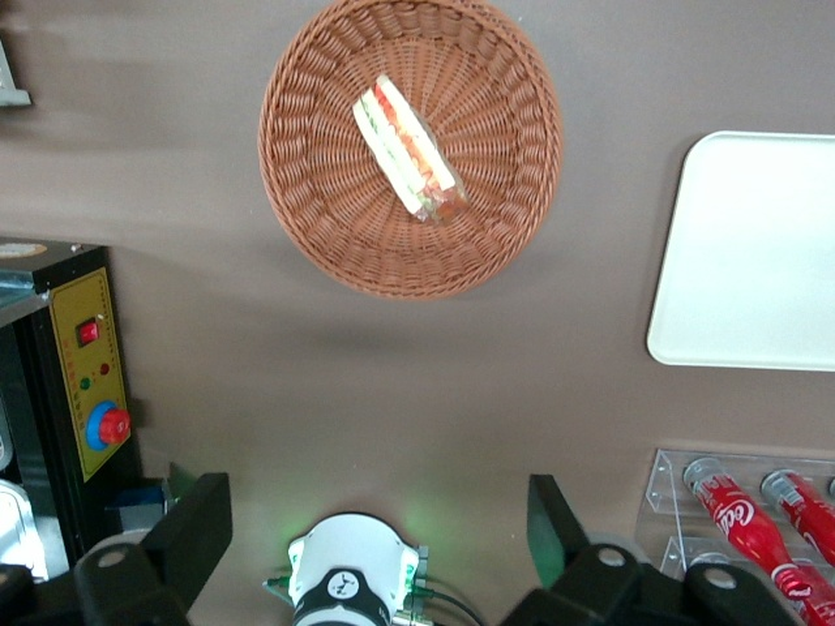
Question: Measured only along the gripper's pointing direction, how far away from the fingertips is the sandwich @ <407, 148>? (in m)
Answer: Roughly 0.307 metres

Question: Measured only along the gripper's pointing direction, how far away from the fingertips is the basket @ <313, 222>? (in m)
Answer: Roughly 0.392 metres

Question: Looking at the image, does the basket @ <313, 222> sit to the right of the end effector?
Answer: No

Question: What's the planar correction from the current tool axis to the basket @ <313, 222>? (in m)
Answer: Left by 0.099 metres, then up by 0.092 metres

